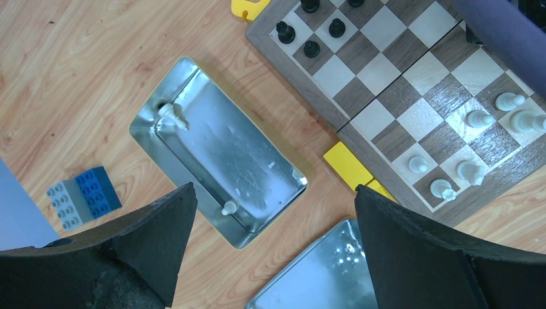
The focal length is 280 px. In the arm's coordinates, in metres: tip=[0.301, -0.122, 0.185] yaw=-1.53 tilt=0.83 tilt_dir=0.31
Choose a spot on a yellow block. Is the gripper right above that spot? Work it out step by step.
Yellow block: at (340, 158)
Going straight down, the gripper lands at: (317, 158)
Gap right in the picture ≈ 0.027 m
Gap up in the picture ≈ 0.004 m
Picture right, in the arm's axes = (cos(yaw), sin(yaw)) = (cos(-1.53), sin(-1.53)) = (0.041, -0.999)
Picture up, in the arm's axes = (-sin(yaw), cos(yaw)) = (0.999, 0.041)
Move = gap right * picture right + gap up * picture up = 0.027 * (0.041, -0.999) + 0.004 * (0.999, 0.041) = (0.005, -0.027) m
Target = tip + move = (0.301, -0.122) + (0.005, -0.027) = (0.306, -0.149) m
Length of the move = sqrt(0.005^2 + (-0.027)^2) = 0.027 m
Lined up (within 0.02 m)? 0.027 >= 0.02, so no
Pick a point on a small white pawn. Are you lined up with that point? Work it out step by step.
Small white pawn: at (442, 191)
Going straight down, the gripper lands at: (317, 158)
Gap right in the picture ≈ 0.117 m
Gap up in the picture ≈ -0.020 m
Picture right, in the arm's axes = (cos(yaw), sin(yaw)) = (cos(-1.53), sin(-1.53)) = (0.041, -0.999)
Picture up, in the arm's axes = (-sin(yaw), cos(yaw)) = (0.999, 0.041)
Move = gap right * picture right + gap up * picture up = 0.117 * (0.041, -0.999) + (-0.020) * (0.999, 0.041) = (-0.015, -0.118) m
Target = tip + move = (0.301, -0.122) + (-0.015, -0.118) = (0.286, -0.240) m
Length of the move = sqrt((-0.015)^2 + (-0.118)^2) = 0.119 m
Lined up (within 0.02 m)? 0.119 >= 0.02, so no
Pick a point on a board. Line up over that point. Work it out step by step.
Board: at (395, 82)
Going straight down, the gripper lands at: (317, 158)
Gap right in the picture ≈ 0.075 m
Gap up in the picture ≈ 0.078 m
Picture right, in the arm's axes = (cos(yaw), sin(yaw)) = (cos(-1.53), sin(-1.53)) = (0.041, -0.999)
Picture up, in the arm's axes = (-sin(yaw), cos(yaw)) = (0.999, 0.041)
Move = gap right * picture right + gap up * picture up = 0.075 * (0.041, -0.999) + 0.078 * (0.999, 0.041) = (0.081, -0.072) m
Target = tip + move = (0.301, -0.122) + (0.081, -0.072) = (0.382, -0.194) m
Length of the move = sqrt(0.081^2 + (-0.072)^2) = 0.108 m
Lined up before moving (within 0.02 m)? 0.108 >= 0.02, so no
